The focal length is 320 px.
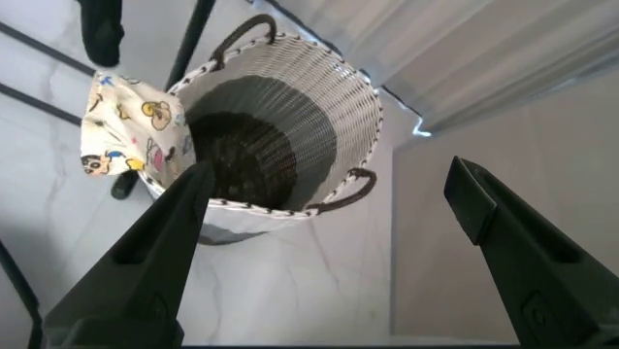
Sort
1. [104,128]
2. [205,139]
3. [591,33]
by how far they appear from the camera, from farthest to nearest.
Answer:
[591,33], [205,139], [104,128]

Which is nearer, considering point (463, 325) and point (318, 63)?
point (318, 63)

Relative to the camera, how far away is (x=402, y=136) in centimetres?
150.6

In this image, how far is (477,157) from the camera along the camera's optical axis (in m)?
1.115

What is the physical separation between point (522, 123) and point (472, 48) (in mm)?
416

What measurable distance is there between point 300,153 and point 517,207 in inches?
29.81

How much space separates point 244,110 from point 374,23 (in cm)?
74.9

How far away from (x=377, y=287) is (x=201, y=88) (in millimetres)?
904

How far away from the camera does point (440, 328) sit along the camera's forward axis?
969 mm

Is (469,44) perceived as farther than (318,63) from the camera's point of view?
Yes

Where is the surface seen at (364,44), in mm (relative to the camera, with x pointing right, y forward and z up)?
(229, 1324, 545)

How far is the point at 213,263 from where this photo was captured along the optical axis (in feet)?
2.692

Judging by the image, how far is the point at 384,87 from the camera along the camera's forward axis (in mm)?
1534

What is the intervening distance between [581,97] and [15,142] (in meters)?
1.479

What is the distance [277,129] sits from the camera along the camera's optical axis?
2.907 ft

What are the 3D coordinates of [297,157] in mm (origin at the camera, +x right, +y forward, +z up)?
(-35, 895, 49)

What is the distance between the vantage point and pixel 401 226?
48.46 inches

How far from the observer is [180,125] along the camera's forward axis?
0.440m

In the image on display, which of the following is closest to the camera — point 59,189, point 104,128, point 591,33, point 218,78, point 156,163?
point 104,128

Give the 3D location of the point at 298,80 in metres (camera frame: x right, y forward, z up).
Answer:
(-0.026, 0.728, 0.217)

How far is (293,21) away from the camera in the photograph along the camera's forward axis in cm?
132.2

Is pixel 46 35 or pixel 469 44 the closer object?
pixel 46 35

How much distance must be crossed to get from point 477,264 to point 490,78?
2.799 feet
